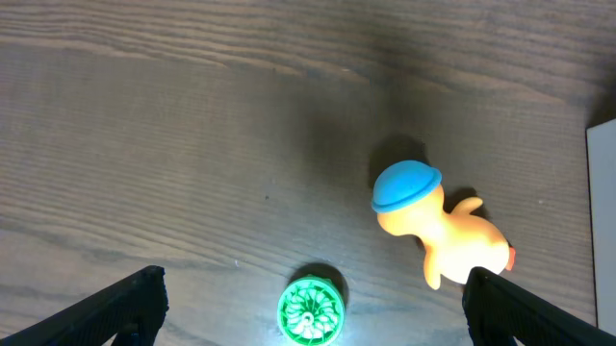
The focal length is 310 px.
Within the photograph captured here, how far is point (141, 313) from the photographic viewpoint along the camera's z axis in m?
0.083

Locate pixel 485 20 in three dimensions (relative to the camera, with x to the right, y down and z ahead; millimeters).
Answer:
(154, -135, 273)

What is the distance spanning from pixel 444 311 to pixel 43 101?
43.1 cm

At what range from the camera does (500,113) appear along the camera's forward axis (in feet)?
0.853

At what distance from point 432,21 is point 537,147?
14.0cm

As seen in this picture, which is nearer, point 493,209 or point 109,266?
point 493,209

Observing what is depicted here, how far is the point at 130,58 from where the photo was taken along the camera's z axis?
31.5 cm

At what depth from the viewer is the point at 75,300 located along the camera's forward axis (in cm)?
28.5

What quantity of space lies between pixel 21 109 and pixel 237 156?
244 millimetres

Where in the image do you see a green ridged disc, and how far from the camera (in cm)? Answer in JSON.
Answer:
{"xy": [310, 310], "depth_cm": 23.2}

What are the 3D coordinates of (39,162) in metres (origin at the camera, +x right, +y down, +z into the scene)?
(-0.272, -0.011, 0.311)

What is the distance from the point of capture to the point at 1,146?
1.050ft

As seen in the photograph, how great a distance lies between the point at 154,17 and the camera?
318 millimetres

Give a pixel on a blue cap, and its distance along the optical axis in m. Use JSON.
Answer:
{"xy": [406, 185], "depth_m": 0.212}

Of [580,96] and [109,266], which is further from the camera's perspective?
[109,266]

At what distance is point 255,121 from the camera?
0.943 ft

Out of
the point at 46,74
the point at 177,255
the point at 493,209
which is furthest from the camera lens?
the point at 46,74

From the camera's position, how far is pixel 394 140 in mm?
269

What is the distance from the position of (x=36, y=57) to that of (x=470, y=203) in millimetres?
450
